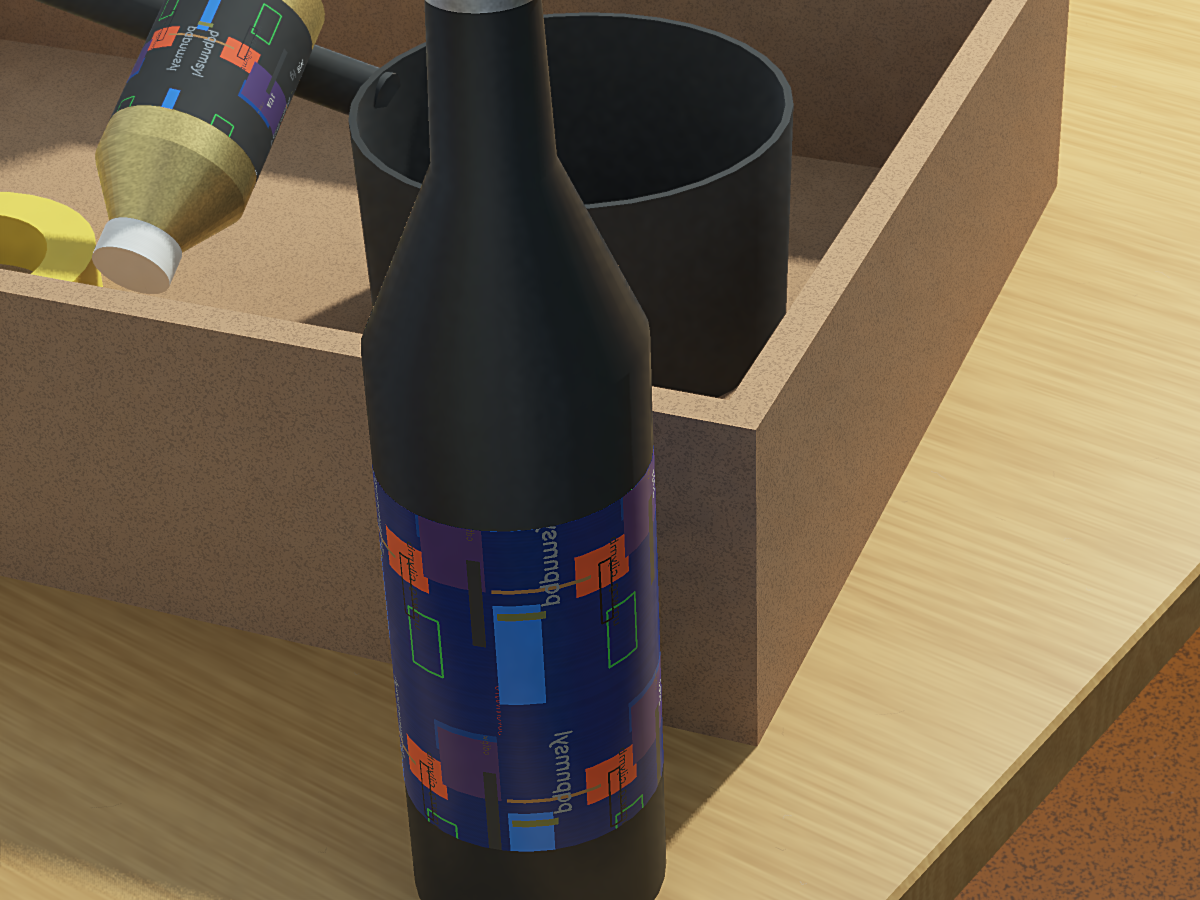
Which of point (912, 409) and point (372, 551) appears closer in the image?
point (372, 551)

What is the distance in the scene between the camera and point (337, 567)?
859 mm

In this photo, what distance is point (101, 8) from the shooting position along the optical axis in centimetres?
106.0

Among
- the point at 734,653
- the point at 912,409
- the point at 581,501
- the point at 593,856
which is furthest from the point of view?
the point at 912,409

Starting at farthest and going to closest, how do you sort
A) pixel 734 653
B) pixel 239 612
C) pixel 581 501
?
pixel 239 612 → pixel 734 653 → pixel 581 501

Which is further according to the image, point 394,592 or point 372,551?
point 372,551

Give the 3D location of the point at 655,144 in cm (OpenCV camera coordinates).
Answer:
(2.3, -12.7, 109.1)

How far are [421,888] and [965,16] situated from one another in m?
0.495

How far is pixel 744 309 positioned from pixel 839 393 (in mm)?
146

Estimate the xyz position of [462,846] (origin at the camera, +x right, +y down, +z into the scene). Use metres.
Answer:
(-0.039, 0.112, 0.741)

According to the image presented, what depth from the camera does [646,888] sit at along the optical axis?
76.6 centimetres

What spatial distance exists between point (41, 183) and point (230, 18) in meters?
0.228

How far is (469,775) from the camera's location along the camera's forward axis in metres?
0.723

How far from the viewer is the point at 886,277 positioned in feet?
2.885

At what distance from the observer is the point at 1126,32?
1.266 m

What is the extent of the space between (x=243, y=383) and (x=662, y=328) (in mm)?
193

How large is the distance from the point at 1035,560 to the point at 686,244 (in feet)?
0.558

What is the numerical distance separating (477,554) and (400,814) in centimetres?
15.9

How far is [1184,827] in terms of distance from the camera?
6.859 ft

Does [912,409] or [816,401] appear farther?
[912,409]

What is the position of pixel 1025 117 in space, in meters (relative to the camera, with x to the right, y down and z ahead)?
(0.171, -0.133, 1.048)

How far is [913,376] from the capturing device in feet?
3.095

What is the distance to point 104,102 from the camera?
4.054 feet
